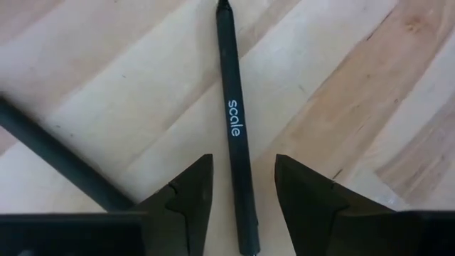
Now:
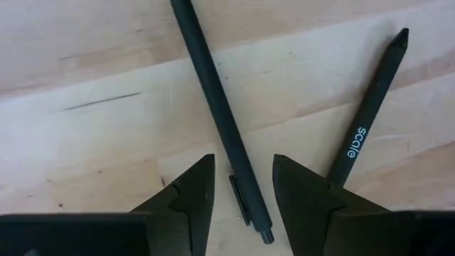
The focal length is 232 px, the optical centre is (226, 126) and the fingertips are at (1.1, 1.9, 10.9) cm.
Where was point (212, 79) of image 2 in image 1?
[51, 147]
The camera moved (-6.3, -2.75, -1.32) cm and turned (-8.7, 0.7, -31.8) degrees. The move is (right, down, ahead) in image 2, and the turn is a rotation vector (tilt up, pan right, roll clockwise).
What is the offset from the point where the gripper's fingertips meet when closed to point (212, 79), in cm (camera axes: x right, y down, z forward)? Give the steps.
Same point in image 1: (51, 147)
Lens distortion: small
With the camera's turn undone = (51, 147) rotated by (8.7, -0.7, 31.8) degrees = (67, 14)
Disparity in x = 67 − 212 = -145 px
Pixels from centre = 67 − 226 = -159 px
Depth = (focal length × move right − pixels from centre × move ahead) / disparity = (232 × (-6.3) − (-159) × (-1.32)) / (-145) = (-1461.6 − 209.88) / (-145) = -1671.48 / (-145) = 11.5 cm
Right of the camera = (x − centre x) × depth / focal length = (212 − 226) × 11.5 / 232 = -0.7 cm
Down from the camera = (y − centre y) × depth / focal length = (79 − 126) × 11.5 / 232 = -2.3 cm
From the fingertips = (right, down, depth) − fingertips = (-0.7, -2.3, 11.5) − (1.1, 1.9, 10.9) = (-1.8, -4.2, 0.6) cm
Between the fingers? no
